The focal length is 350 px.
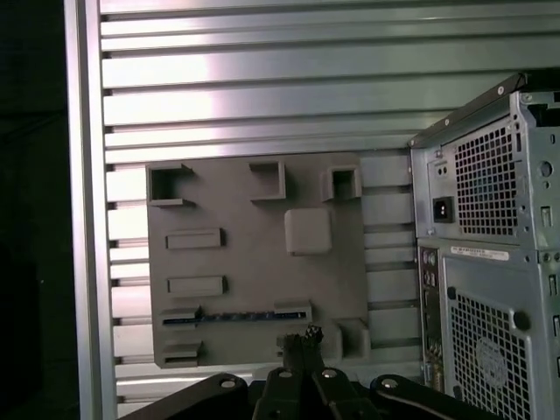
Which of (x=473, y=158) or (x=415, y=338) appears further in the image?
(x=415, y=338)

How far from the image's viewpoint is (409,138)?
363 mm

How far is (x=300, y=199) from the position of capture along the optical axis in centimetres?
35.4

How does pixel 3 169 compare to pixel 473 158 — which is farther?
pixel 3 169

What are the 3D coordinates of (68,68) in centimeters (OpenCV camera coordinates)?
(-22.2, -15.2, 35.9)

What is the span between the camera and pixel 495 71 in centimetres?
36.8

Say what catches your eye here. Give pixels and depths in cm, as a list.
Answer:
- holder tray (254, 262): 35.1 cm

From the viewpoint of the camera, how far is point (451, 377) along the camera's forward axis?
294 millimetres

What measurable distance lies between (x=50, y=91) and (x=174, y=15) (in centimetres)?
104.6

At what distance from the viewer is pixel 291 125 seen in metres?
0.362

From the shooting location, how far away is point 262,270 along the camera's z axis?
1.151ft

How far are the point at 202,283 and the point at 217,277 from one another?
0.051ft

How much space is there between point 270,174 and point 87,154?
0.635 ft

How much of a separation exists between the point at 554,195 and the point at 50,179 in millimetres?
1319

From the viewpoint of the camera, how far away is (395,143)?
1.191 feet

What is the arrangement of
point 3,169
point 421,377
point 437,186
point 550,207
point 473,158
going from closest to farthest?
1. point 550,207
2. point 473,158
3. point 437,186
4. point 421,377
5. point 3,169

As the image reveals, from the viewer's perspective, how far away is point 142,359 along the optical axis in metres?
0.352

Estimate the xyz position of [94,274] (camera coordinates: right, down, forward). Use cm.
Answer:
(-19.2, 6.3, 35.7)
